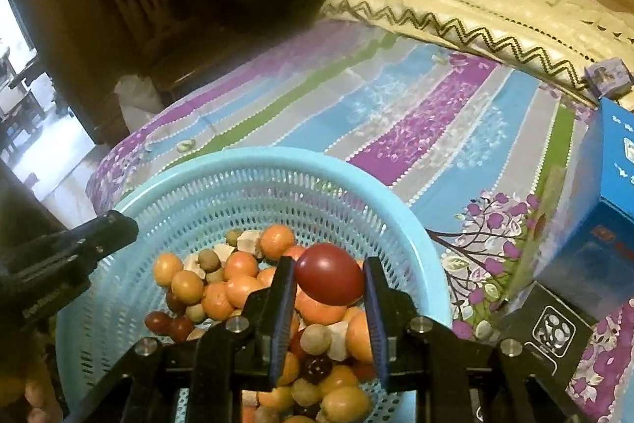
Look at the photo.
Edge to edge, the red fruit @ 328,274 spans 2.8 cm.
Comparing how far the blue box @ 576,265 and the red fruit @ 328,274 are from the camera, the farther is the blue box.
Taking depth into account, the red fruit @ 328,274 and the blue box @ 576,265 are 18.4 cm apart.
